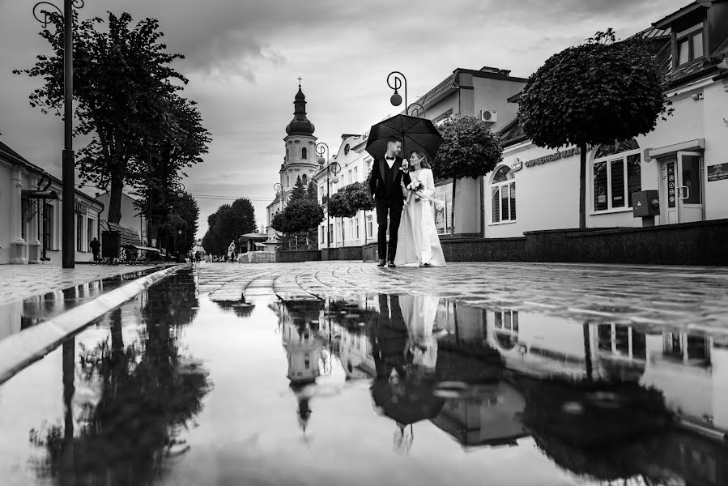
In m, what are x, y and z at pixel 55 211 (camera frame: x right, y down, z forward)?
(-15.47, -1.56, 27.70)

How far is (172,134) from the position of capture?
1991 cm

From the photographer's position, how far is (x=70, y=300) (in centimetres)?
285

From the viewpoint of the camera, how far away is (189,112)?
30969 mm

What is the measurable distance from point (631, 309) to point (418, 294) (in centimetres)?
158

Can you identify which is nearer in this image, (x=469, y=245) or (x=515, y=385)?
(x=515, y=385)

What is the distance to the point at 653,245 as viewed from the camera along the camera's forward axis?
11.1 m

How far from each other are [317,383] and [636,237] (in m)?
11.9

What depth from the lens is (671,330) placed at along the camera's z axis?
1.93 meters

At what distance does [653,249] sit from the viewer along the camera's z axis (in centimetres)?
1111

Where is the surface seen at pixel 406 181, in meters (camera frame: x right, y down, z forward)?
(0.80, -1.17, 10.46)

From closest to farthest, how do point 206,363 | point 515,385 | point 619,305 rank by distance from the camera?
point 515,385 → point 206,363 → point 619,305

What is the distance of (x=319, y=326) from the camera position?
2.31 metres

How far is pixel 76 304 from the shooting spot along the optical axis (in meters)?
2.63

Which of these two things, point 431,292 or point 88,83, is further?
point 88,83

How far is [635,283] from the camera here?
4.89 m

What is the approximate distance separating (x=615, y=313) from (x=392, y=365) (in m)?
1.58

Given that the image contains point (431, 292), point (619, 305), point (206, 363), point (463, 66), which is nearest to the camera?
point (206, 363)

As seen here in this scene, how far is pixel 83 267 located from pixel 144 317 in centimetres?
1174

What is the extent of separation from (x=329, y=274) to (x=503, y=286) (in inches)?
135

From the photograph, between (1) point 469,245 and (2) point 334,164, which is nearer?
(1) point 469,245

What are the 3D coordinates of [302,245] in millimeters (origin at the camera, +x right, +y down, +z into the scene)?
(-8035, 370, 72125)

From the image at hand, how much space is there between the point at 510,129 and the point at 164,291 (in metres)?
25.3
